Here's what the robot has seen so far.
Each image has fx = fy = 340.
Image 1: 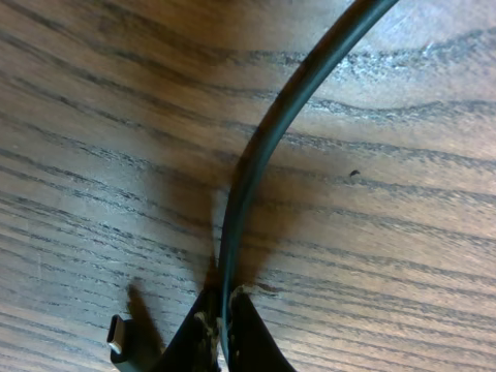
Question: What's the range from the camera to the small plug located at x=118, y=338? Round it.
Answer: 9 cm

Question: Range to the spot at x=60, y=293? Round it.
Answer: 9 cm

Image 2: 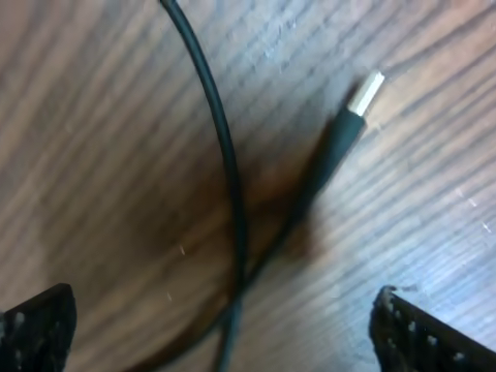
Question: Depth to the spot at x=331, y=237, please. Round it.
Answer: 12 cm

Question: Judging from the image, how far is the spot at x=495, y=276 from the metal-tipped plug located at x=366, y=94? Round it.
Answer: 8 cm

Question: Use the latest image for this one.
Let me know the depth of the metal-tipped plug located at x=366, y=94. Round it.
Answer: 11 cm

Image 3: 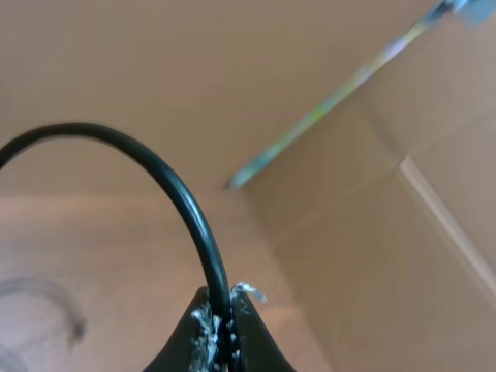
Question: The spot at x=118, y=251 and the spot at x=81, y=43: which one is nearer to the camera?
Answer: The spot at x=81, y=43

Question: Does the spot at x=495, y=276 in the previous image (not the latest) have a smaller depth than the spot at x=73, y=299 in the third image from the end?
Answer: No

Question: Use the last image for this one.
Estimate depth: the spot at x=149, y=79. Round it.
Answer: 53 cm

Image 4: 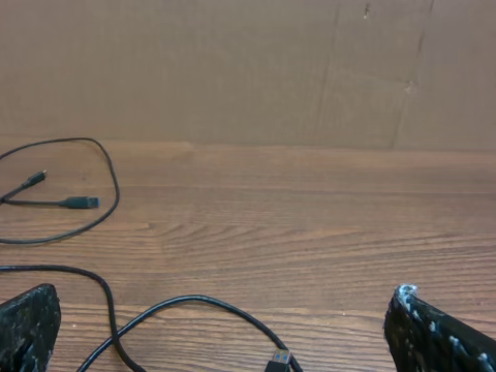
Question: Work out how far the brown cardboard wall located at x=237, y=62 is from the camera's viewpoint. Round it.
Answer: 56 cm

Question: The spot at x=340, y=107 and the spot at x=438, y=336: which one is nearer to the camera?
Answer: The spot at x=438, y=336

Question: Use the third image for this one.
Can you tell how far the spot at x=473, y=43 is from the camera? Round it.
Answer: 70 cm

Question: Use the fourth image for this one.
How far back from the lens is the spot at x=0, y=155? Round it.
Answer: 53 cm

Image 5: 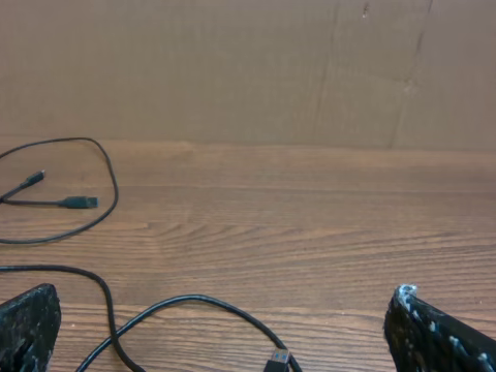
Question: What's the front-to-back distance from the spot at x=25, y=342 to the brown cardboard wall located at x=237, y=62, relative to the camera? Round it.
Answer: 48 cm

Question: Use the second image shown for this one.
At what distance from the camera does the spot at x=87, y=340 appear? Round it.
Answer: 13 cm

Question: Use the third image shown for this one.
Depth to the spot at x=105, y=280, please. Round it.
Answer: 62 cm

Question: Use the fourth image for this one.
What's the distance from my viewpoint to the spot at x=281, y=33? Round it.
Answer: 54 cm

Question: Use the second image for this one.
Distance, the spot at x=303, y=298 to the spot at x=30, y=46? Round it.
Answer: 13 cm

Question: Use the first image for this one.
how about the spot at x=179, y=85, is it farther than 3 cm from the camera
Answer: Yes

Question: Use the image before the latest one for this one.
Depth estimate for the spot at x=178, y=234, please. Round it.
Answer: 38 cm

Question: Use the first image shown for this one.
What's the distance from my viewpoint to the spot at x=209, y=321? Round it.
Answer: 7 cm

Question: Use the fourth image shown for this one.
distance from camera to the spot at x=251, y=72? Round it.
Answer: 57 cm

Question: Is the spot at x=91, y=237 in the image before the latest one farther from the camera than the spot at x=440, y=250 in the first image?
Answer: Yes

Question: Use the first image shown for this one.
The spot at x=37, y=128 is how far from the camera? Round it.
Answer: 7 cm

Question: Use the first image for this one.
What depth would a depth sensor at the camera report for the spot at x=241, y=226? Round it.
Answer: 8 cm

